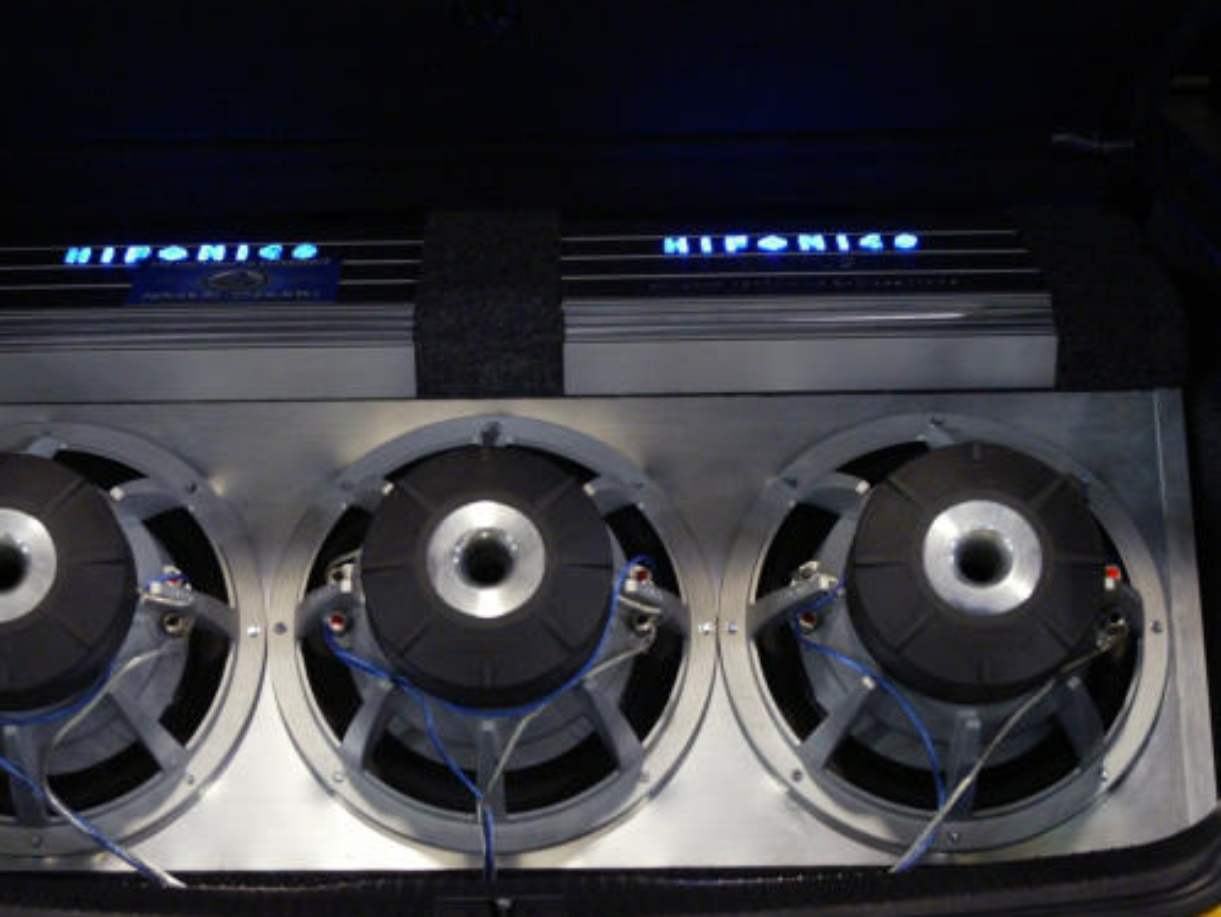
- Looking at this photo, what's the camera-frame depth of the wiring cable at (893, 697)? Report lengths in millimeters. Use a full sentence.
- From the viewpoint of this photo, the wiring cable at (893, 697) is 2555 millimeters away.
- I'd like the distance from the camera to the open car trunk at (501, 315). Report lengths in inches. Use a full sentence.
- The estimated depth of the open car trunk at (501, 315) from the camera is 103.4 inches.
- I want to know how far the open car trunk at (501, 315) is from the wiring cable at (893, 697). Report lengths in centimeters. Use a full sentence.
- In the real scene, the open car trunk at (501, 315) and the wiring cable at (893, 697) are separated by 45.7 centimeters, point to point.
